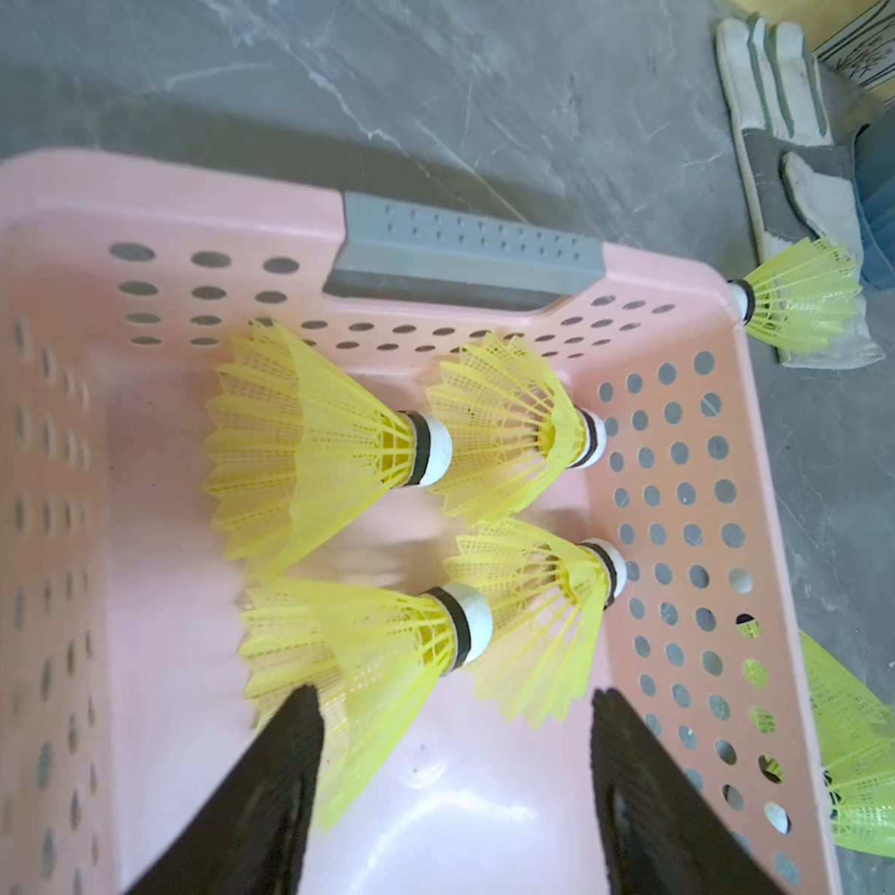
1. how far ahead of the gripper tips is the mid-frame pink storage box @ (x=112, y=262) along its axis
The forward offset of the mid-frame pink storage box @ (x=112, y=262) from the gripper's fingertips along the tool axis is 1.8 in.
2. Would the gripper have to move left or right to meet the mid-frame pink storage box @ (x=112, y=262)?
Measured against the claw, the mid-frame pink storage box @ (x=112, y=262) lies left.
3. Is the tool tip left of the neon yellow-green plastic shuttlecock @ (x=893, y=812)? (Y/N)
Y.
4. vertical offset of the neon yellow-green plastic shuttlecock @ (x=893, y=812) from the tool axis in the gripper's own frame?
The up/down offset of the neon yellow-green plastic shuttlecock @ (x=893, y=812) from the tool axis, in the end effector's frame, is 6.7 in down.
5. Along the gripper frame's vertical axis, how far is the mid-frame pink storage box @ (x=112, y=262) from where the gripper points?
The up/down move of the end effector in its own frame that lines it up with the mid-frame pink storage box @ (x=112, y=262) is 2.8 in up.
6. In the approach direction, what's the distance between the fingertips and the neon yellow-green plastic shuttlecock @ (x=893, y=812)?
To be level with the neon yellow-green plastic shuttlecock @ (x=893, y=812), the gripper must still advance 2.9 in.
